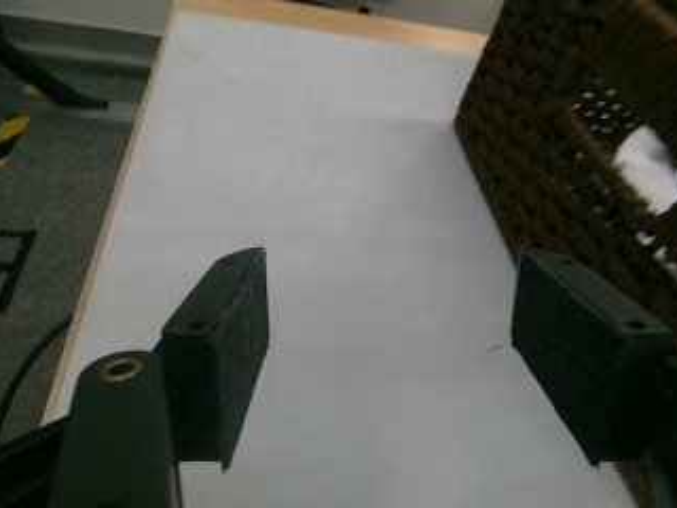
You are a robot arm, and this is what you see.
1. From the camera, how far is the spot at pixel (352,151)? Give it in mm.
About 283 millimetres.
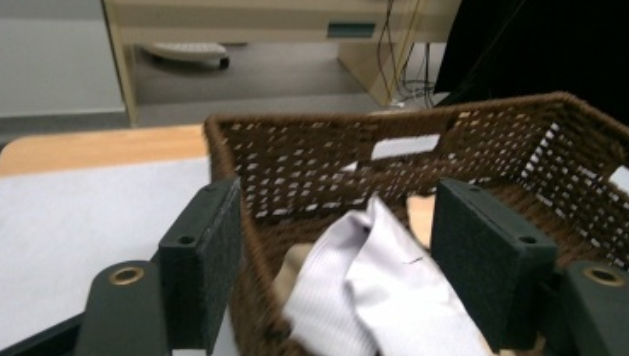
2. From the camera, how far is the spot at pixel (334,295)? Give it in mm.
About 252 millimetres.
